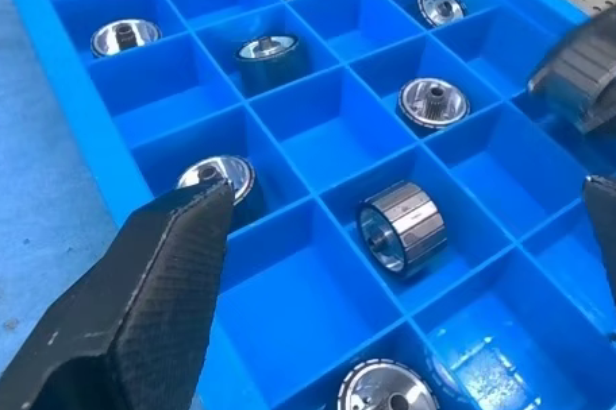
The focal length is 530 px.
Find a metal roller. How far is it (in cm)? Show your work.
Pixel: (401, 228)
Edges: (379, 193), (425, 262)
Size in pixels = sqrt((425 - 379)**2 + (262 - 193)**2) = 83 px
True size ~ 3.2 cm
Depth = focal length * true size / size in pixels = 530 * 3.2 / 83 = 20.4 cm
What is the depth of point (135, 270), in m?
0.069
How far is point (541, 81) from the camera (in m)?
0.218
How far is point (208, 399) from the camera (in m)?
0.133
